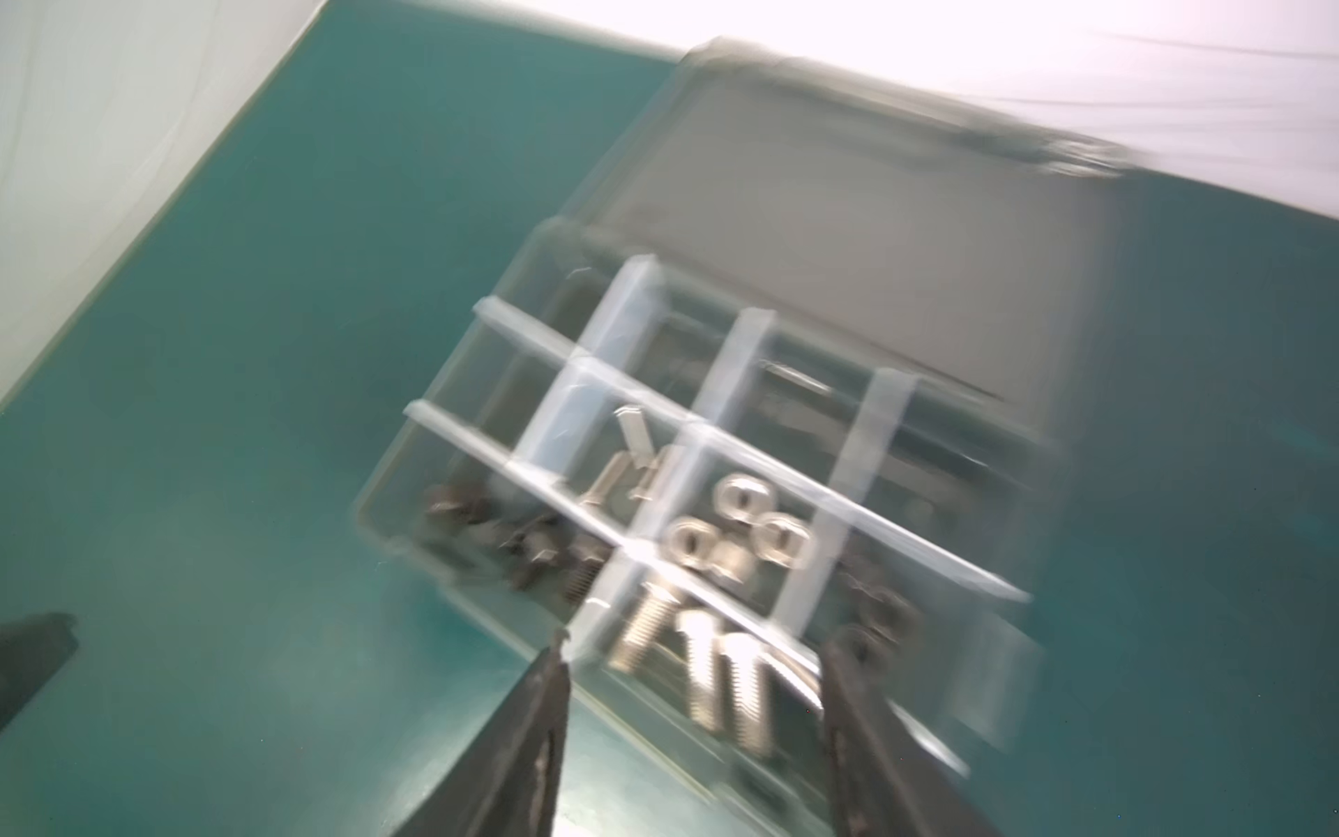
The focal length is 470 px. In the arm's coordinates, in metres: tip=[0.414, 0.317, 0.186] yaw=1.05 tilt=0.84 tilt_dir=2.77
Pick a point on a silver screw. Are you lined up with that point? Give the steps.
Silver screw: pixel (699, 623)
Spot straight below the gripper: (730, 626)
Offset right in the image: about -0.015 m
Offset up in the image: about 0.002 m
Image right, in the arm's axes = (cos(yaw), sin(yaw)) = (cos(1.05), sin(1.05)) = (0.498, 0.867)
Image up, in the arm's axes = (-sin(yaw), cos(yaw)) = (-0.867, 0.498)
Move = offset right * image right + offset up * image up = -0.015 * (0.498, 0.867) + 0.002 * (-0.867, 0.498) = (-0.009, -0.012) m
New position = tip + move = (0.414, 0.317) + (-0.009, -0.012) = (0.405, 0.305) m
Distance to move = sqrt((-0.009)^2 + (-0.012)^2) = 0.015 m
Lined up (within 0.02 m)? 0.015 < 0.02, so yes
